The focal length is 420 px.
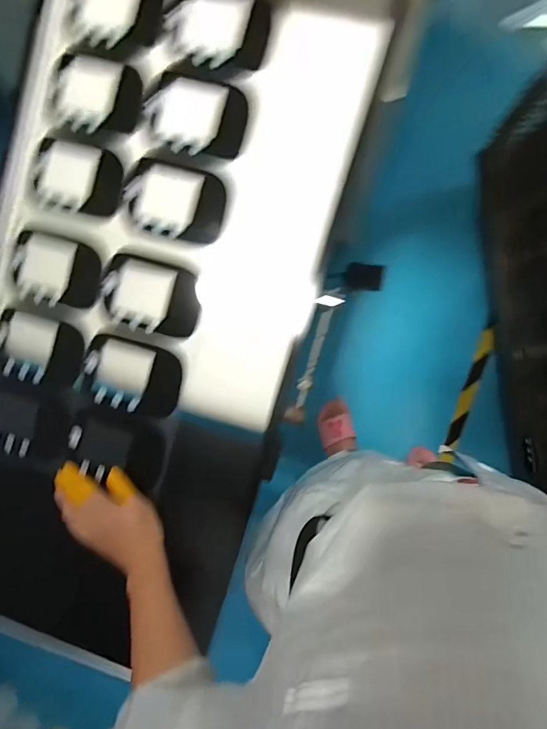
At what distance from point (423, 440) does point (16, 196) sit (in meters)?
1.153

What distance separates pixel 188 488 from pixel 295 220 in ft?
1.182

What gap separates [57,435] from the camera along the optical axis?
53.1 centimetres

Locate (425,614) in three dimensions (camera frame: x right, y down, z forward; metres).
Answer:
(0.077, 0.127, 0.202)

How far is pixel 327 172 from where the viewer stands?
515 mm

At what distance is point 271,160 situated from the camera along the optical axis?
1.741 feet

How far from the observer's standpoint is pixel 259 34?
0.543 metres

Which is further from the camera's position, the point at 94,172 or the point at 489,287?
the point at 489,287

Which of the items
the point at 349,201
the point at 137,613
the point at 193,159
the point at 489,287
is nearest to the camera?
the point at 137,613

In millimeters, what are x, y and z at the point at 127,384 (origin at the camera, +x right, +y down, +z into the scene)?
(-188, 29, 527)

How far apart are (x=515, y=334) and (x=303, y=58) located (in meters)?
0.810

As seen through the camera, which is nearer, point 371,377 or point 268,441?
point 268,441

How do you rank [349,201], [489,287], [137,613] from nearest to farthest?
1. [137,613]
2. [349,201]
3. [489,287]

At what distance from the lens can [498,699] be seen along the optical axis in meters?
0.154

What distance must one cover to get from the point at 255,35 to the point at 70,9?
9.65 inches

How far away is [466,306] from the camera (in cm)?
124.3

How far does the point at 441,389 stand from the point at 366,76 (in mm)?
944

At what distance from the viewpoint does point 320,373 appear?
123.3 cm

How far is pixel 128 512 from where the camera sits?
483mm

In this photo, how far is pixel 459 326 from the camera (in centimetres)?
125.2

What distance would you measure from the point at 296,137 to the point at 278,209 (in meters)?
0.081

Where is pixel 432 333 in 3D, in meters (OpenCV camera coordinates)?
(0.459, -0.080, 1.258)

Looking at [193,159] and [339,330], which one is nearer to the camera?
[193,159]
